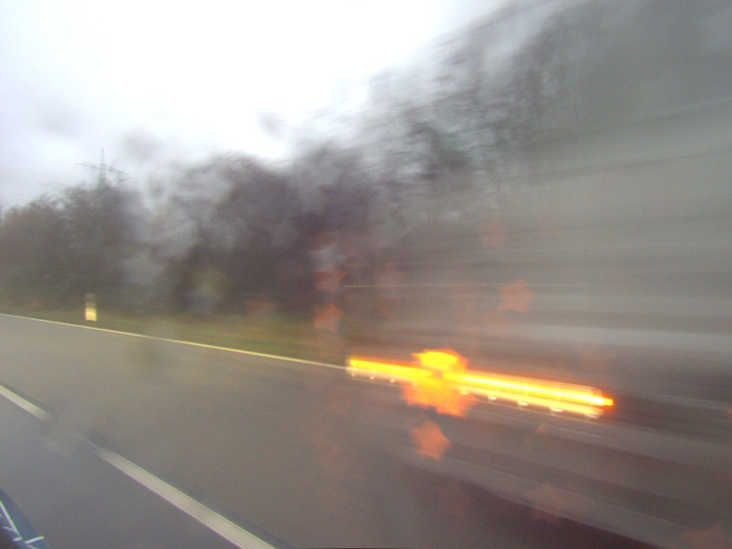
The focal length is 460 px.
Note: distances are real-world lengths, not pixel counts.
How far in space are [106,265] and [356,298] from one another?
17.8 meters

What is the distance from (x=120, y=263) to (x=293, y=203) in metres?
14.1

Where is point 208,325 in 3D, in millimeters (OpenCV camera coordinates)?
(-5143, 1605, 14746)

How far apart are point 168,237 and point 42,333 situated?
8.84m

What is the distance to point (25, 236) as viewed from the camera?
36.5m

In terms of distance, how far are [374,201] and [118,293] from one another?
15835 millimetres

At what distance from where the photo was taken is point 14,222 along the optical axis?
41063 millimetres

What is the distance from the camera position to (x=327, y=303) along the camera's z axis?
14.1 metres

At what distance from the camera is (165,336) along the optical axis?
41.6ft

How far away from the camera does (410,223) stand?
48.9ft

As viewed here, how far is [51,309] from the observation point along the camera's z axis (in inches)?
983

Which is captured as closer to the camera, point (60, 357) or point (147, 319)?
point (60, 357)

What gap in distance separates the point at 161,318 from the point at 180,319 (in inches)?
47.7

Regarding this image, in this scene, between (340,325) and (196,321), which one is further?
(196,321)

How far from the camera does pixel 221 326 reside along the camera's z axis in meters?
14.6

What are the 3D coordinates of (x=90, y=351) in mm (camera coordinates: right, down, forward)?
(-6186, 1674, 10125)

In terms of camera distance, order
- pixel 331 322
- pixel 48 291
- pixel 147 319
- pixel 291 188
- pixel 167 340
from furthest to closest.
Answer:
pixel 48 291
pixel 147 319
pixel 291 188
pixel 331 322
pixel 167 340

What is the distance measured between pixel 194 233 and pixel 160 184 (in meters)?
3.06

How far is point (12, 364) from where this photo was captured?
8.64 metres

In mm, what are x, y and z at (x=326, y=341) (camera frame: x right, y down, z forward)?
(-992, 1631, 11356)

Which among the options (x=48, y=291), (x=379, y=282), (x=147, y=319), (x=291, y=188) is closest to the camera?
(x=379, y=282)

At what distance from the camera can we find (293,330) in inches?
511

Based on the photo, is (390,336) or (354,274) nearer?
(390,336)
